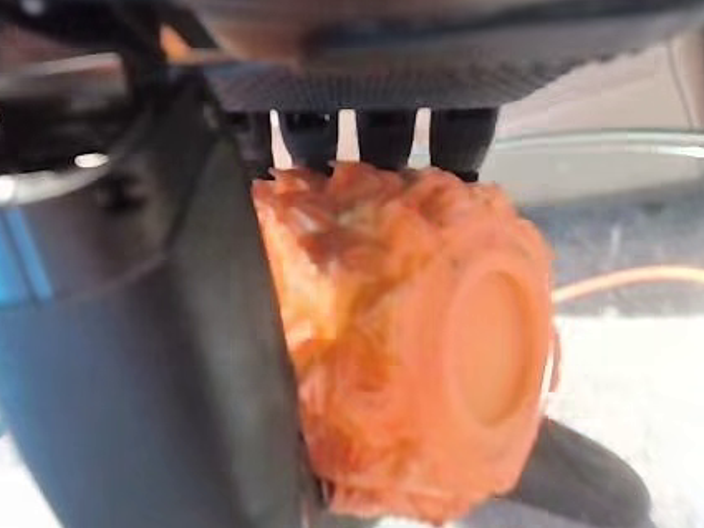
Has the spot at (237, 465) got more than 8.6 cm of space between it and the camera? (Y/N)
N
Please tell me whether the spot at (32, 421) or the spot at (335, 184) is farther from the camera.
the spot at (335, 184)
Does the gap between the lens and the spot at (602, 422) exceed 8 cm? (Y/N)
Y
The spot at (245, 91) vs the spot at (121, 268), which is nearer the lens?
the spot at (121, 268)
